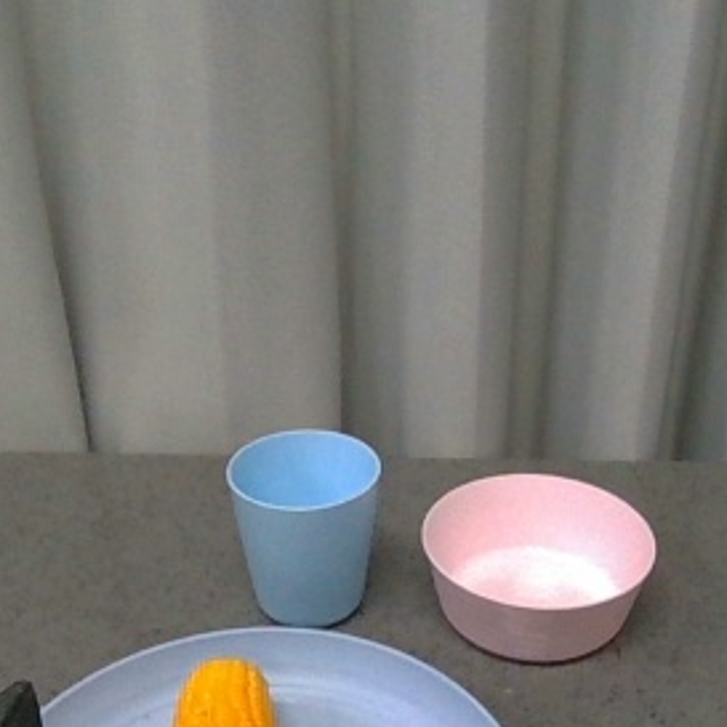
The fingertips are 28.0 cm off the table.
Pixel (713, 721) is 0.0 cm above the table.
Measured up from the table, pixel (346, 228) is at 14.8 cm.
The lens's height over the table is 35.0 cm.
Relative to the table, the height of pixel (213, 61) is 25.2 cm.
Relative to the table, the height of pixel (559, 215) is 15.3 cm.
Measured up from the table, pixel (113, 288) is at 11.3 cm.
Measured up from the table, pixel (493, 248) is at 14.1 cm.
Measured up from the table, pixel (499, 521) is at 2.4 cm.
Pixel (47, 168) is 18.7 cm above the table.
